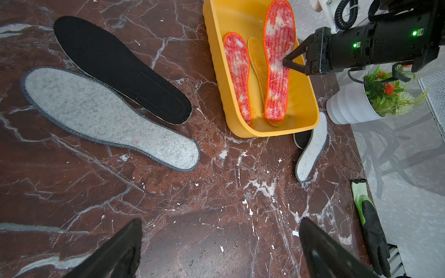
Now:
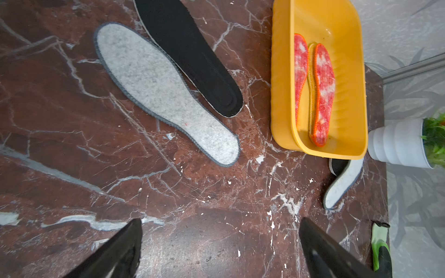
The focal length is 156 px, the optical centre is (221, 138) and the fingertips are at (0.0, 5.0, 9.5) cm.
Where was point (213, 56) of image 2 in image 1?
[152, 73]
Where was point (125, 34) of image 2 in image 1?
[55, 75]
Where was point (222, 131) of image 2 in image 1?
[177, 139]
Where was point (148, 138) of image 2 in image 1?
[101, 165]
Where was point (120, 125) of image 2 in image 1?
[69, 161]
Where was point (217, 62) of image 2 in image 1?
[158, 77]
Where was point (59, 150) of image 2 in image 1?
[5, 203]
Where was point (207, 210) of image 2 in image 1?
[179, 217]
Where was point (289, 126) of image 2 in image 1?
[237, 118]
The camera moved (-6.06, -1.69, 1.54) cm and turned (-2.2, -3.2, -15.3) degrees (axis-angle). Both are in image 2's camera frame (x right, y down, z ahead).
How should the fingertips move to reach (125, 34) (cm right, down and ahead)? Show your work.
In image 1: (55, 75)
Lens distortion: small
Without the rotation = (55, 75) rotated by (2.2, 3.2, 15.3) degrees = (91, 32)
Shift in x = 91 - 125 = -34 px
Pixels from centre = 91 - 221 = -130 px
Depth = (focal length * move right - pixels from centre * move ahead) / shift = (156 * (-6.06) - (-130) * 1.54) / (-34) = (-945.36 - (-200.2)) / (-34) = -745.16 / (-34) = 21.9 cm
Right of the camera: about -13.5 cm
Down from the camera: about -13.6 cm
From the fingertips = (right, down, depth) - fingertips = (-13.5, -13.6, 21.9) - (0.0, 5.0, 9.5) = (-13.5, -18.6, 12.4) cm
Would closing now pinch that exact spot? no
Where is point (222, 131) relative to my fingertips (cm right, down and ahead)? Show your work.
In image 1: (177, 139)
Lens distortion: small
Without the rotation = (177, 139) rotated by (2.2, 3.2, 15.3) degrees = (188, 123)
Shift in x = 188 - 222 = -34 px
Pixels from centre = 188 - 221 = -33 px
Depth = (focal length * move right - pixels from centre * move ahead) / shift = (156 * (-6.06) - (-33) * 1.54) / (-34) = (-945.36 - (-50.82)) / (-34) = -894.54 / (-34) = 26.3 cm
Right of the camera: about 0.1 cm
Down from the camera: about -1.0 cm
From the fingertips = (right, down, depth) - fingertips = (0.1, -1.0, 26.3) - (0.0, 5.0, 9.5) = (0.1, -6.0, 16.8) cm
Would closing now pinch that exact spot? no
